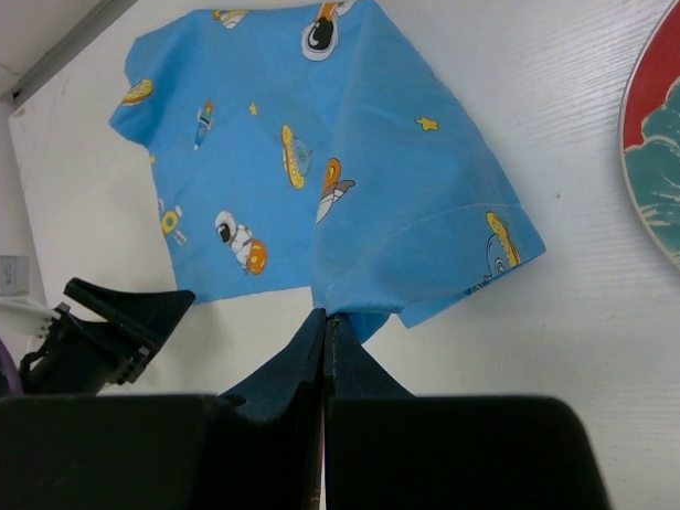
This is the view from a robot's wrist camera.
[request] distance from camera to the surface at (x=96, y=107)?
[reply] 23.1 in.
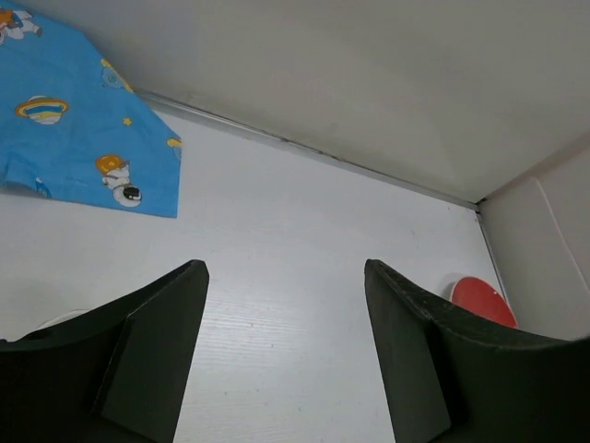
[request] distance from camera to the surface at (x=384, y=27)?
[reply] 20.8 in.
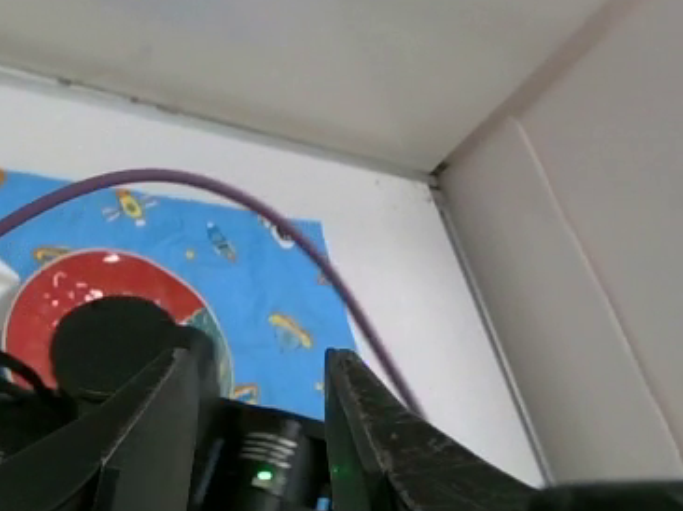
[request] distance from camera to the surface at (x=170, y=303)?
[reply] 27.6 in.
